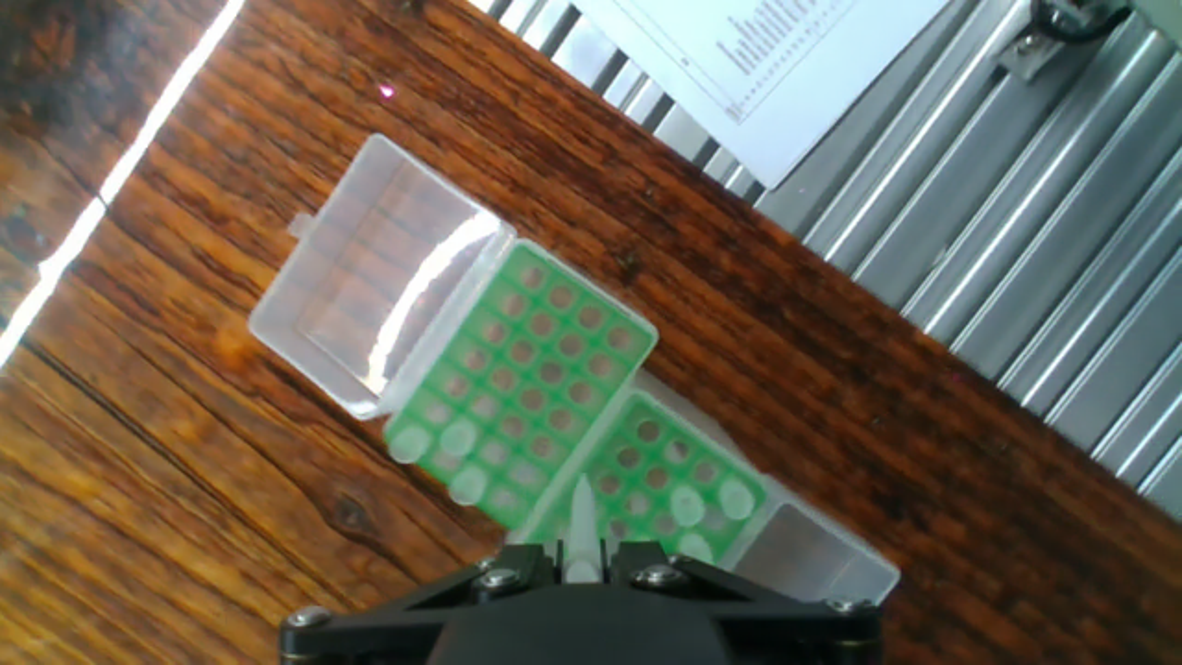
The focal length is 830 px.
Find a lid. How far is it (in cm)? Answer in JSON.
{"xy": [399, 252], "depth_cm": 52.2}
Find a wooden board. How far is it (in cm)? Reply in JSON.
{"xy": [215, 507], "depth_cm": 56.2}
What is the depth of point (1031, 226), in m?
0.536
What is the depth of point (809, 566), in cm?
50.4
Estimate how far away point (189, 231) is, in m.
0.544
